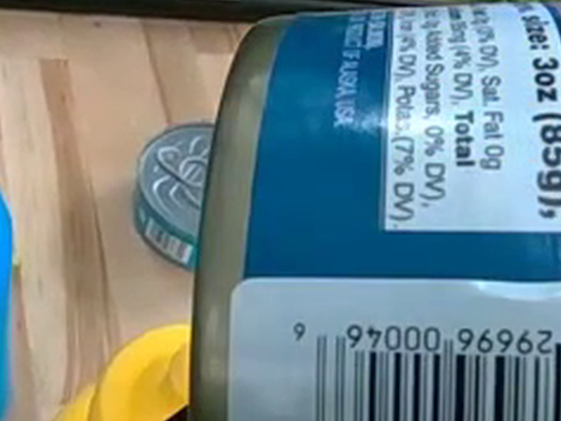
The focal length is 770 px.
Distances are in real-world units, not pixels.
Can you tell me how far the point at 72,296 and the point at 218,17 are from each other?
0.854 ft

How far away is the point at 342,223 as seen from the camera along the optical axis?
0.061 meters

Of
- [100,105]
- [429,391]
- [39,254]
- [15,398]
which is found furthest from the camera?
[100,105]

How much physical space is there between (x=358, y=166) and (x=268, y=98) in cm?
1.2

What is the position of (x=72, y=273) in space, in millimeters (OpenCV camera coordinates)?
(-107, 33, 411)

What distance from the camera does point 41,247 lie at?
41.7 cm

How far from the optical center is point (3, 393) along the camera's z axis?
33.7 cm

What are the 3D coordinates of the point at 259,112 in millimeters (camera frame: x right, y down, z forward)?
(-2, -9, 69)

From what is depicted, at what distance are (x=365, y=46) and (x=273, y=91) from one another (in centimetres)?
1.0

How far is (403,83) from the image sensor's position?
0.224 feet

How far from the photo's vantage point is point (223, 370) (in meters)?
0.061

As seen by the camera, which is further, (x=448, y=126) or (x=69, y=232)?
(x=69, y=232)

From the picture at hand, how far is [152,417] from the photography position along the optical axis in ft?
0.590

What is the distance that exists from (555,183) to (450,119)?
0.034 feet

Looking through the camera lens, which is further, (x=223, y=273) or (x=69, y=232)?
(x=69, y=232)

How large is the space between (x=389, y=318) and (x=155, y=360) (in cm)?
14.0

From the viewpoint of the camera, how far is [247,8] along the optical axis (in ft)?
1.897

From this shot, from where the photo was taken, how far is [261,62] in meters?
0.074

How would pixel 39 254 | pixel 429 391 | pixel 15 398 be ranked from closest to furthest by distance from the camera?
1. pixel 429 391
2. pixel 15 398
3. pixel 39 254

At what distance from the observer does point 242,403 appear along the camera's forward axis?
60 mm

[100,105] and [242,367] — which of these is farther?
[100,105]

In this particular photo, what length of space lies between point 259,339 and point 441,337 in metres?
0.014

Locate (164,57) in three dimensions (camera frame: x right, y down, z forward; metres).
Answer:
(-0.076, -0.102, 0.539)
